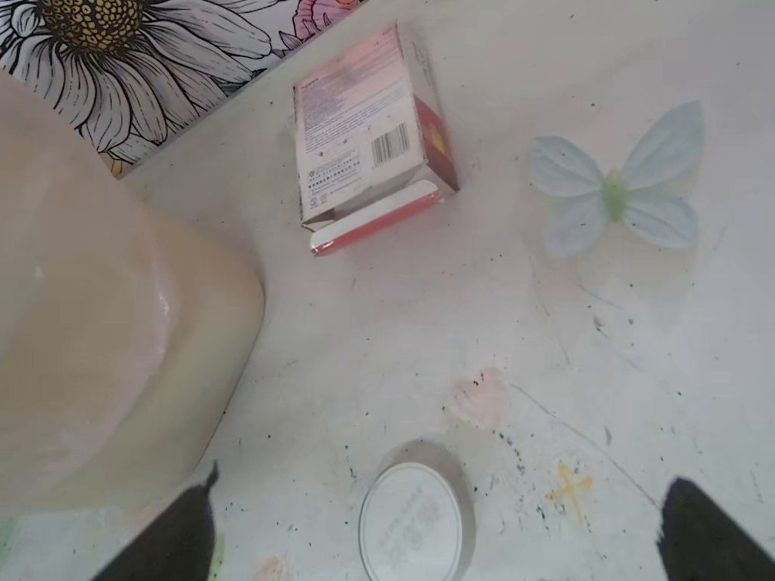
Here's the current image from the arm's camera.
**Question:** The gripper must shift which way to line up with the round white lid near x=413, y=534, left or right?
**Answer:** left

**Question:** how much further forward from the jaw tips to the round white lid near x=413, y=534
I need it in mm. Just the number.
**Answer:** 110

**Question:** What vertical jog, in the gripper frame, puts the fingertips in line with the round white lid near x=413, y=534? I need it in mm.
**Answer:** 176 down

